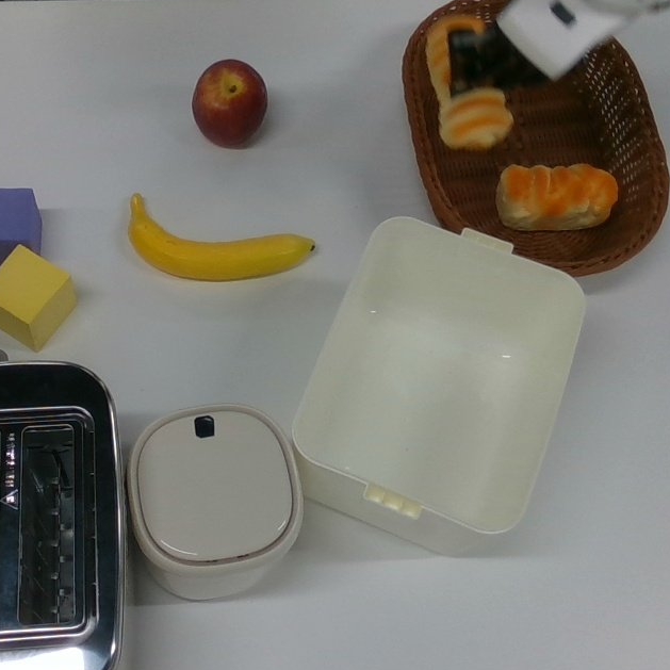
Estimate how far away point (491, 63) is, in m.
0.836
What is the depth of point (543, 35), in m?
0.697
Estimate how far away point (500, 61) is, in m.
0.825
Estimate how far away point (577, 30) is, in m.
0.698
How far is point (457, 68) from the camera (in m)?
0.839
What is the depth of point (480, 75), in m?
0.852
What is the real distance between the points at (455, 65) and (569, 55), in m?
0.147
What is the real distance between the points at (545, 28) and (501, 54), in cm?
12.3
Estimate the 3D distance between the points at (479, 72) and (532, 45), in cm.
15.4
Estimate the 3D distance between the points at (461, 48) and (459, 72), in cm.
3.9
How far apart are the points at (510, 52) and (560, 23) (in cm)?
11.7
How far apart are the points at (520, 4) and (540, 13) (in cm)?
1.6
